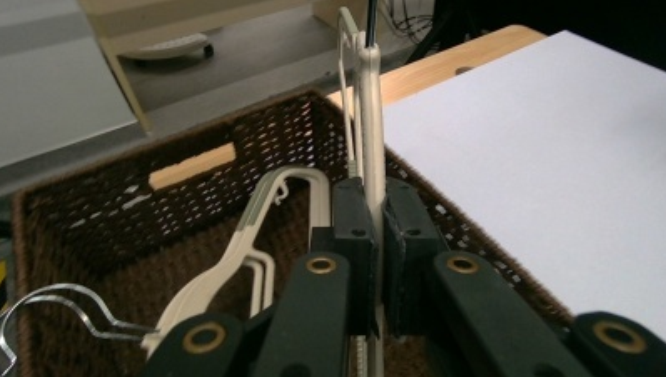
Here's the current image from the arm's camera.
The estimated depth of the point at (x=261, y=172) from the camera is 383 mm.
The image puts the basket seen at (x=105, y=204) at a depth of 306 mm.
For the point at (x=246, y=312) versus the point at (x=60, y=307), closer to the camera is the point at (x=60, y=307).
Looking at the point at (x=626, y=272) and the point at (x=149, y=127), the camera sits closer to the point at (x=626, y=272).
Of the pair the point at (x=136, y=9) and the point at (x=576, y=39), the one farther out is the point at (x=136, y=9).
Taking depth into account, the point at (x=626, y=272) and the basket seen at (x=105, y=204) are 488 mm apart.
